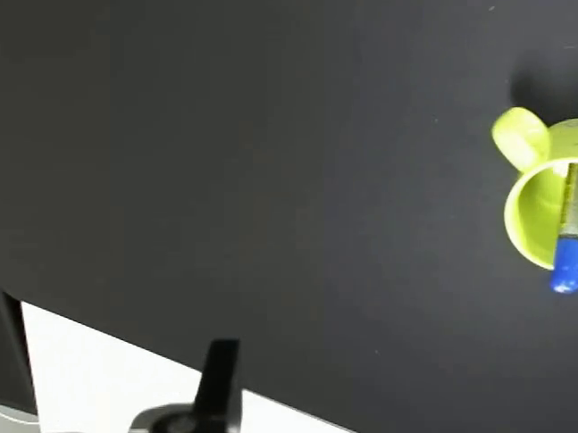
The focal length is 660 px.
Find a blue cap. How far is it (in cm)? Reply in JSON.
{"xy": [567, 252], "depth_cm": 46.2}
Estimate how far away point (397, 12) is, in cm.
52.2
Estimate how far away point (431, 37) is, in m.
0.522
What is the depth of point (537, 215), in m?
0.524
